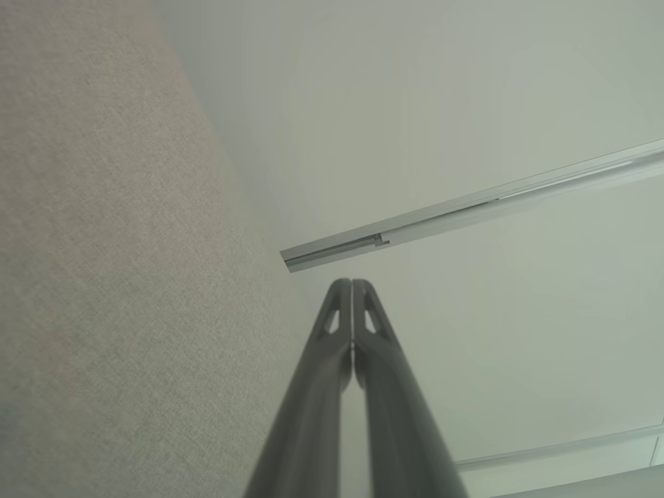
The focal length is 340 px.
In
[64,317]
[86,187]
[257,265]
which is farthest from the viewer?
[257,265]

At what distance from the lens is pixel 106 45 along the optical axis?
250 mm

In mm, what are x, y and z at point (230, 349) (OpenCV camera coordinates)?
(-80, 81, 281)

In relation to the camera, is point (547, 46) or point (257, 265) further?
point (547, 46)

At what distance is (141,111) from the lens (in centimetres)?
26.6

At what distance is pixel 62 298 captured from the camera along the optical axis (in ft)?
0.559

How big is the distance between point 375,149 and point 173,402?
469mm

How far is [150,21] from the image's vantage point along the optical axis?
0.324 m

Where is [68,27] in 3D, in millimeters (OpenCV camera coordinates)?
(-170, -143, 219)

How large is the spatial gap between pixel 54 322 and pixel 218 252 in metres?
0.150

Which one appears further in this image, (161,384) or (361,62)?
(361,62)

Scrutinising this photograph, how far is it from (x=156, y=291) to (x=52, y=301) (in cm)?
6.4

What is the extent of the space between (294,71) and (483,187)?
37.1cm

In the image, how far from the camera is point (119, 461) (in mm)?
175

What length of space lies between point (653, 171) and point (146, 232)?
0.755m

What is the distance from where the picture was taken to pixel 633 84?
46.9 cm

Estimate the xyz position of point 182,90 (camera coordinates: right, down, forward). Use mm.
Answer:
(-147, -157, 341)

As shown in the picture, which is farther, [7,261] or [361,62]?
[361,62]

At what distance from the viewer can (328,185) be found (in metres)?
0.608

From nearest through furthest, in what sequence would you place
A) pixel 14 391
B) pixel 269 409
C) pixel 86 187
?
pixel 14 391, pixel 86 187, pixel 269 409

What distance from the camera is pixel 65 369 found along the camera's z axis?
0.536ft

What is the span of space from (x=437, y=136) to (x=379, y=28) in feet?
0.603

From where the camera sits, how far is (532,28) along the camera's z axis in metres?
0.444
